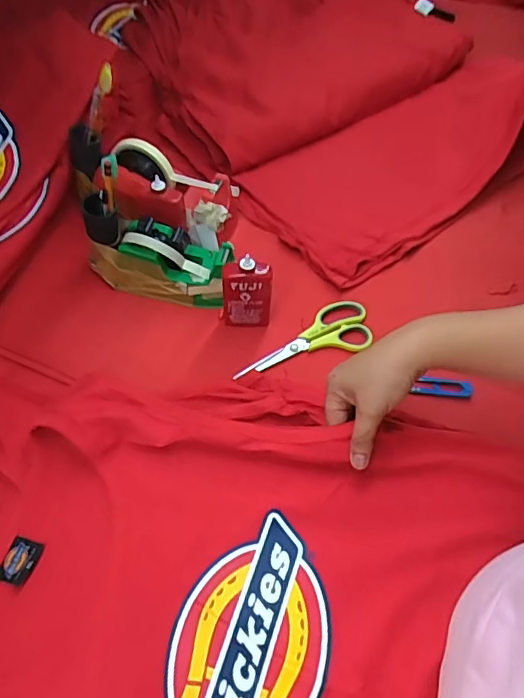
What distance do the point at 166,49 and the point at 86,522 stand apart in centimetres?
80.1

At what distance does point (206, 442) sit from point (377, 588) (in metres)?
0.213

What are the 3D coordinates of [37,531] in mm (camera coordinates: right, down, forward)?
(-215, 175, 492)

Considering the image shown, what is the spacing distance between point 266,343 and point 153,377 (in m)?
0.145

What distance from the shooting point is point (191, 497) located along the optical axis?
0.507 m

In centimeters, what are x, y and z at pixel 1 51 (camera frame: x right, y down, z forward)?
(-36.6, -41.9, 72.2)

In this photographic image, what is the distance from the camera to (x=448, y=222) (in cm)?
74.9

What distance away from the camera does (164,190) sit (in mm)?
622

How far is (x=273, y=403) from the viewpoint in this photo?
1.839 feet

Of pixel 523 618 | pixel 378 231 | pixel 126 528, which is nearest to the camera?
pixel 523 618

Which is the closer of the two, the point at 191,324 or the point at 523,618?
the point at 523,618

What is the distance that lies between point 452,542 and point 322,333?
275mm

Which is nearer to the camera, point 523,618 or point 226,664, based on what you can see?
point 523,618

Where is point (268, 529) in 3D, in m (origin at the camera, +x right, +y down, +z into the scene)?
(0.006, 0.179, 0.508)

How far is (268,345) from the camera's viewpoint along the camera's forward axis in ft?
2.129

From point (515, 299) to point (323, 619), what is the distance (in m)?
0.473

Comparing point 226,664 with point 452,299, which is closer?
point 226,664

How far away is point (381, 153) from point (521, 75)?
21.5 cm

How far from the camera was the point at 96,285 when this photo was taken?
0.679 meters

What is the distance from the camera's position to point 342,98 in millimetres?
907

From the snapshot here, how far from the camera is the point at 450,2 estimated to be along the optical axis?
1.089m

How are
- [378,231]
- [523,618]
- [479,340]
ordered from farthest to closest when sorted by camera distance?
[378,231]
[479,340]
[523,618]

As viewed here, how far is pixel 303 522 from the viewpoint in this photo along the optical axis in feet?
1.665
